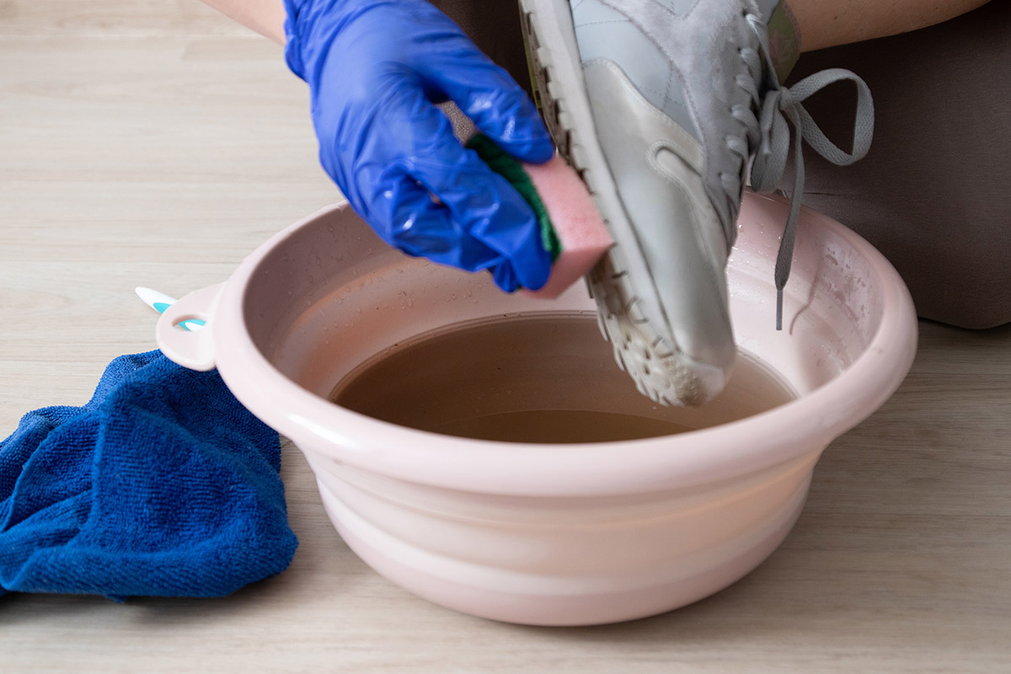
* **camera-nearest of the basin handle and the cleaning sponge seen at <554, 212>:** the cleaning sponge
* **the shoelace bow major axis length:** 159 mm
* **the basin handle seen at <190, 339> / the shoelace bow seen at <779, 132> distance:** 322 mm
